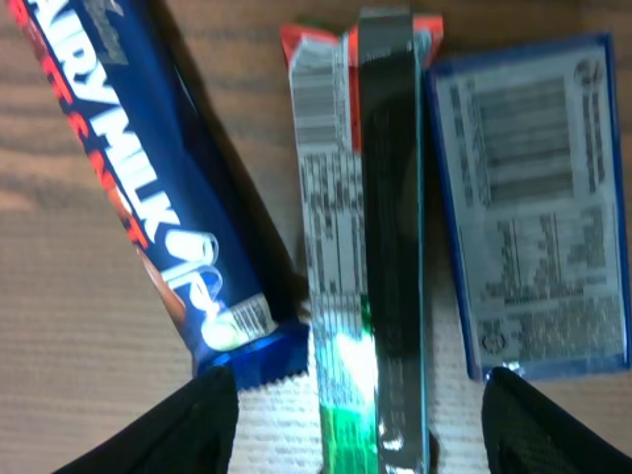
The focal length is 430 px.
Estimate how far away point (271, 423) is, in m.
0.141
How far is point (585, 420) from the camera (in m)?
0.129
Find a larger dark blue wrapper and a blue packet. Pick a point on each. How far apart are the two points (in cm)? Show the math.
Larger dark blue wrapper: pixel (129, 105), depth: about 10.2 cm
Blue packet: pixel (520, 99), depth: about 9.0 cm
Gap across the image: about 8.9 cm
Depth gap = 10.2 - 9.0 = 1.2 cm
Total distance = sqrt(gap across the image^2 + depth gap^2) = sqrt(8.9^2 + 1.2^2) = 9.0 cm
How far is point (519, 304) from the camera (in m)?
0.099
